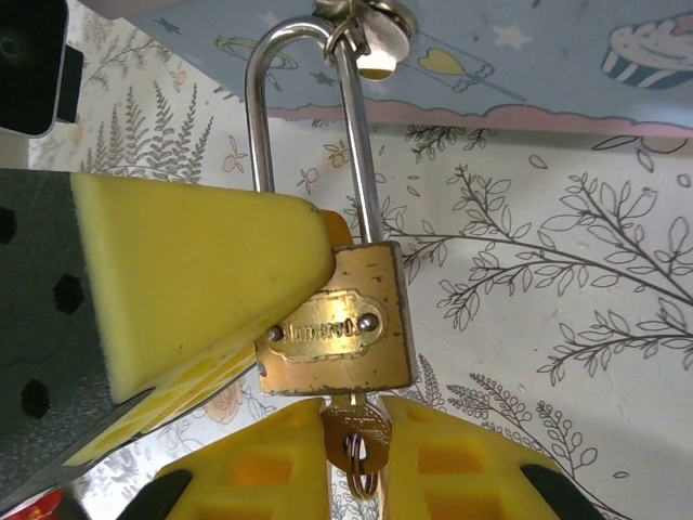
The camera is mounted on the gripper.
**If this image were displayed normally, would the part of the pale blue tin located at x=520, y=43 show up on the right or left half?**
right

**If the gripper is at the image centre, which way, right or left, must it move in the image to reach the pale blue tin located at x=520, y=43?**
right

